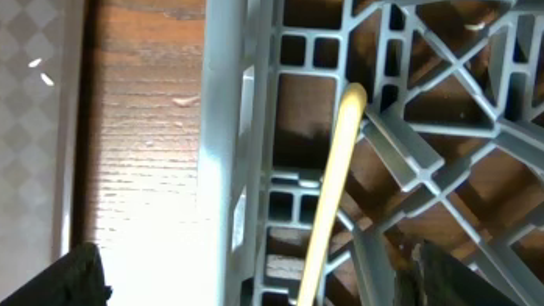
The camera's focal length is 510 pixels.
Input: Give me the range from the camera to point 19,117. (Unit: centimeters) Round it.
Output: about 23 cm
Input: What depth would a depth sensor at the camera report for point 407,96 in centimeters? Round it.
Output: about 21 cm
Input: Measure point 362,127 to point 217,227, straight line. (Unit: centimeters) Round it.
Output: about 9 cm
